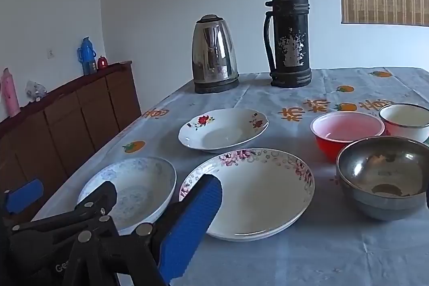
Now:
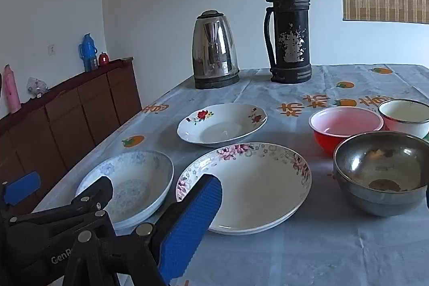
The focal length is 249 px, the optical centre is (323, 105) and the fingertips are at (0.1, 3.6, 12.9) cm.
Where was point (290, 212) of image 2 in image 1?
[294, 217]
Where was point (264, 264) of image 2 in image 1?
[270, 269]
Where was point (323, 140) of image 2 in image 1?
[324, 145]
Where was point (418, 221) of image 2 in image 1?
[421, 225]
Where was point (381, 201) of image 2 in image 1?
[384, 206]
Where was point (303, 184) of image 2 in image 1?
[306, 190]
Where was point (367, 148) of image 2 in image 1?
[369, 153]
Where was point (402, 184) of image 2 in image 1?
[404, 188]
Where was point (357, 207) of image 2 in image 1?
[360, 212]
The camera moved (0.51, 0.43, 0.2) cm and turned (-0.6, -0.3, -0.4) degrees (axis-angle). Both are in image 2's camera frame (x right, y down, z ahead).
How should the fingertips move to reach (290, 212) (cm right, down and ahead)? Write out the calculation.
Match in image 1: (294, 217)
Lens distortion: too large to triangulate
Estimated depth: about 23.5 cm
Right of the camera: about -3.4 cm
Down from the camera: about 10.9 cm
Offset = (right, down, depth) - fingertips = (-3.4, 10.9, 23.5) - (0.1, 3.6, 12.9) = (-3.5, 7.3, 10.6) cm
Between the fingers? no
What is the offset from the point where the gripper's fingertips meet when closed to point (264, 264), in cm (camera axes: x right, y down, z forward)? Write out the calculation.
Match in image 1: (270, 269)
Lens distortion: too large to triangulate
Estimated depth: about 20.3 cm
Right of the camera: about -5.8 cm
Down from the camera: about 15.6 cm
Offset = (right, down, depth) - fingertips = (-5.8, 15.6, 20.3) - (0.1, 3.6, 12.9) = (-5.9, 12.0, 7.4) cm
Between the fingers? no
